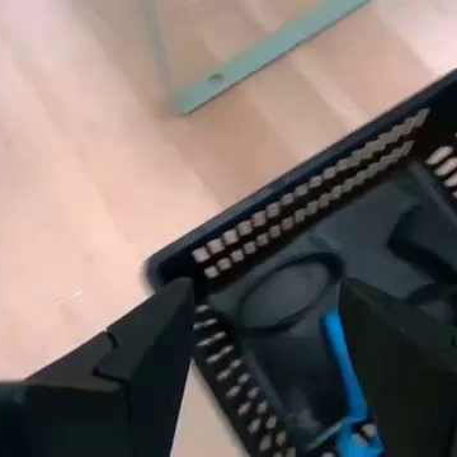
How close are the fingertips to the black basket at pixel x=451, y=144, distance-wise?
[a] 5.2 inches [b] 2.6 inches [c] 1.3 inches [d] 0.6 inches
a
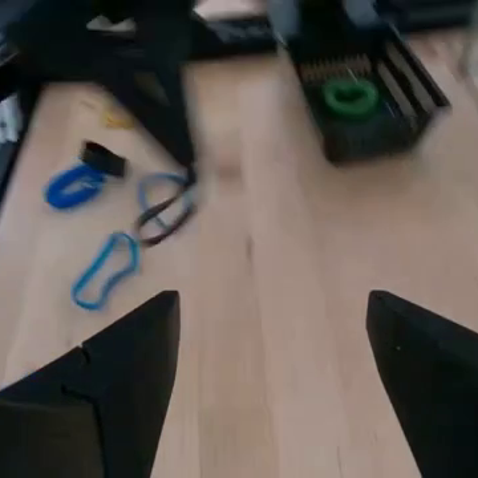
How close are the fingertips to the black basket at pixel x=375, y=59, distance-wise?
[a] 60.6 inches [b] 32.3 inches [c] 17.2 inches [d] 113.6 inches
c
